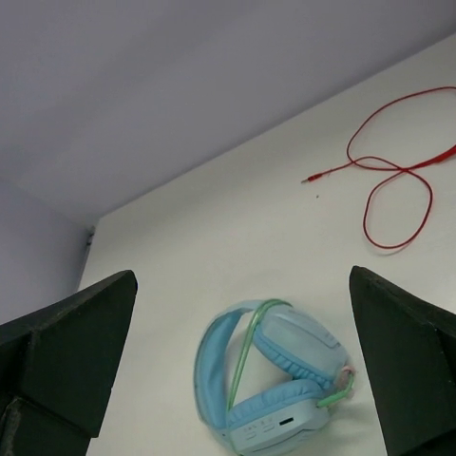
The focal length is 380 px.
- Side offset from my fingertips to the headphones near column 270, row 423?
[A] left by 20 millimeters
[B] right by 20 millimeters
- [B] right by 20 millimeters
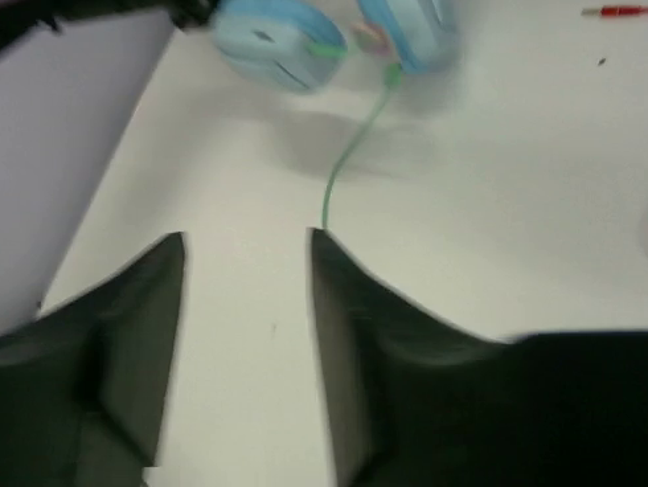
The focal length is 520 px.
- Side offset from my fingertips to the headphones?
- right by 14 millimeters
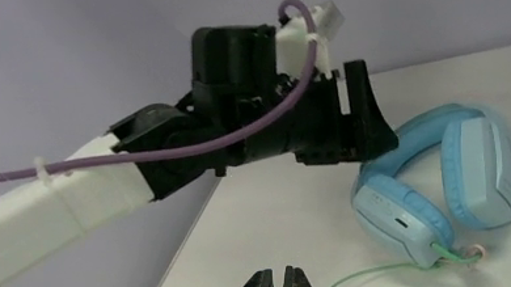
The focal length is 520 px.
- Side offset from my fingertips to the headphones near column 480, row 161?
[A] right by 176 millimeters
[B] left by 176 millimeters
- [A] right by 176 millimeters
